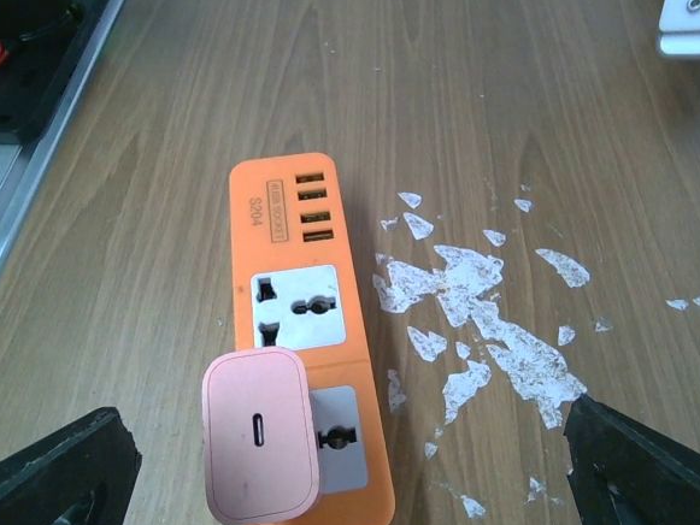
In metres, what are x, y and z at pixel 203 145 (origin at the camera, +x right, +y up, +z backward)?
(-0.082, 0.066, -0.264)

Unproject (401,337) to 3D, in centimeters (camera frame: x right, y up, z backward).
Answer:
(2.3, -3.3, -20.7)

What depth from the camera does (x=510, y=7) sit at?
1.093ft

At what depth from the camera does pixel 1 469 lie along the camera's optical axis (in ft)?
0.223

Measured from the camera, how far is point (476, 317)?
21.3 centimetres

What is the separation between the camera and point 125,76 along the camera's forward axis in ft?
0.964

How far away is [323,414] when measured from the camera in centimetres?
16.0

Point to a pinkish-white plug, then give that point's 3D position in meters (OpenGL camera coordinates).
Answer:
[259, 437], at (-0.023, -0.044, -0.117)

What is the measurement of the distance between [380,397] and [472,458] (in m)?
0.043

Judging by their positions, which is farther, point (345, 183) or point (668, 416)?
point (345, 183)

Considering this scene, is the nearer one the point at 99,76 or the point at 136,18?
the point at 99,76

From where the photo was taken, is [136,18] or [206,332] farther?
[136,18]

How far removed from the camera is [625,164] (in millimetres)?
260

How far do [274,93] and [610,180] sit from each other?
0.650 feet

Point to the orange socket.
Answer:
(293, 261)

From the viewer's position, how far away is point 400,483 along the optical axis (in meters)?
0.177

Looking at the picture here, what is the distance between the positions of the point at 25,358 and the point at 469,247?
0.207m

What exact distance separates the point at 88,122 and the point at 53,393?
161mm

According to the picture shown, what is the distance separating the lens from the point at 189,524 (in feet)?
0.556
